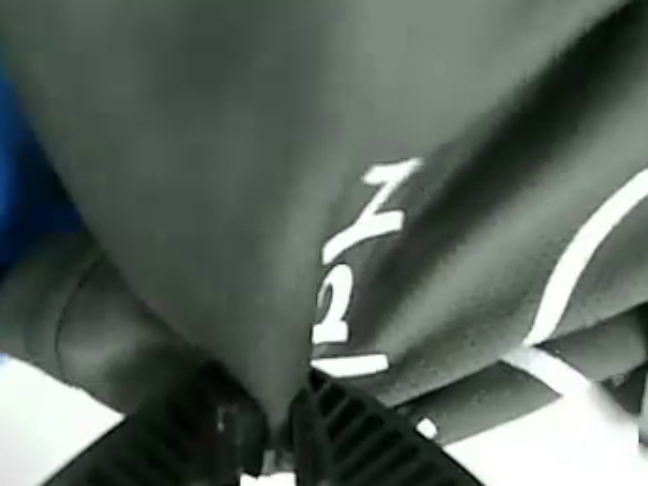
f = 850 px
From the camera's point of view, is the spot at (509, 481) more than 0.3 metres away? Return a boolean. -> False
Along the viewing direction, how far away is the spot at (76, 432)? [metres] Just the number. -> 0.191
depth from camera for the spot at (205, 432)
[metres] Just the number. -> 0.113
